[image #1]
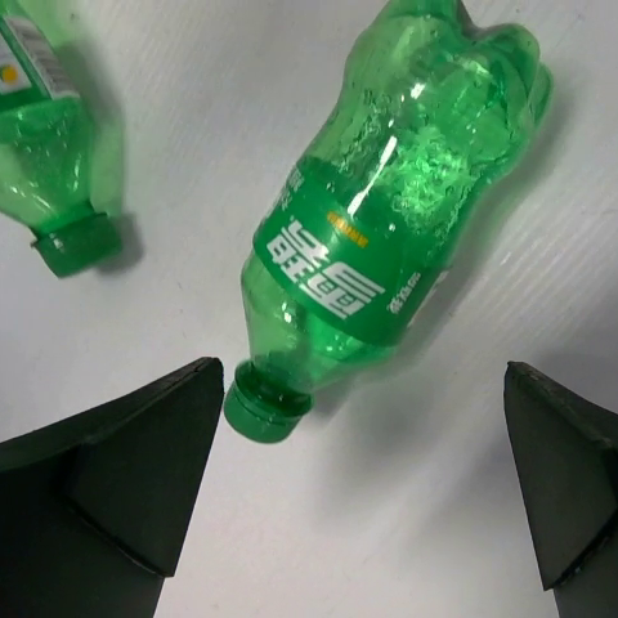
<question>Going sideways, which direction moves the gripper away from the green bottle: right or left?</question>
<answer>Left.</answer>
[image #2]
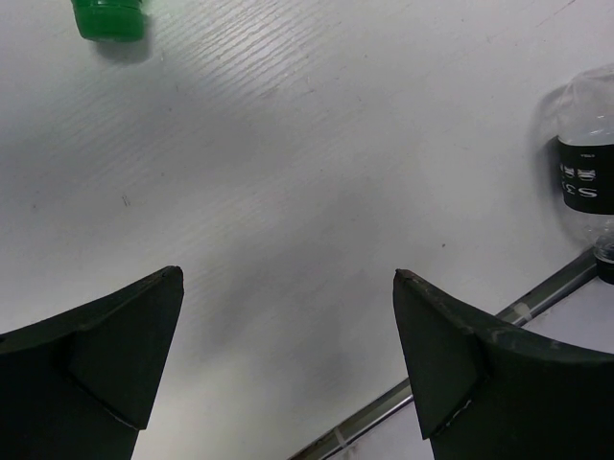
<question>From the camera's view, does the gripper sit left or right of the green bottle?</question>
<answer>Right.</answer>
